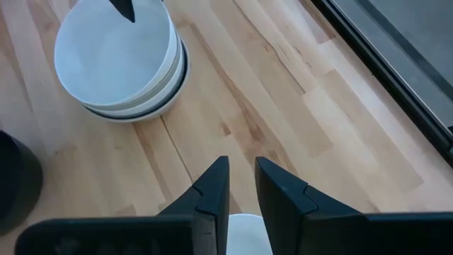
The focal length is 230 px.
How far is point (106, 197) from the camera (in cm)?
32.3
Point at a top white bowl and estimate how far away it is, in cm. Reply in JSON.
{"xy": [115, 53], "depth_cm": 31.6}
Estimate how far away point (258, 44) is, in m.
0.416
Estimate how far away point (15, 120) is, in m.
0.356
